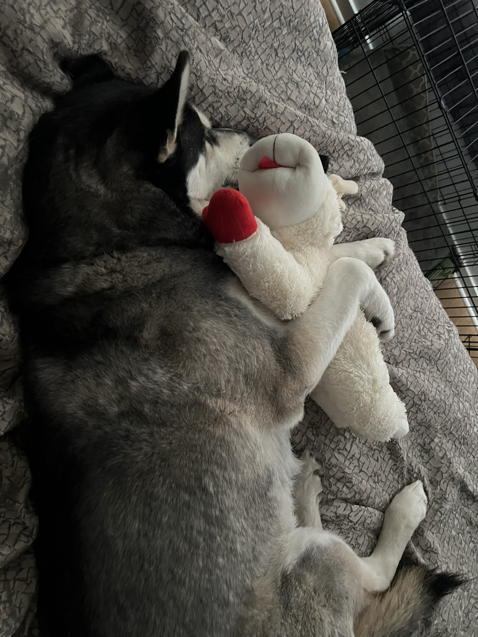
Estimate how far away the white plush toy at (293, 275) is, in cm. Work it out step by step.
Endpoints: (239, 165), (409, 428)
True span ≈ 32.9 cm
Span in the image = √((409 - 239)² + (428 - 165)²) = 313 px
Focal length ≈ 460 px
Distance from the camera = focal length × true span / span in the image = 460 × 32.9 / 313 = 48.4 cm
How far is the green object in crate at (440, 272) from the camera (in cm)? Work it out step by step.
Endpoints: (429, 281), (453, 263)
True span ≈ 7.5 cm
Span in the image = √((453 - 429)² + (281 - 263)²) = 30 px
Distance from the camera = focal length × true span / span in the image = 460 × 7.5 / 30 = 115.0 cm
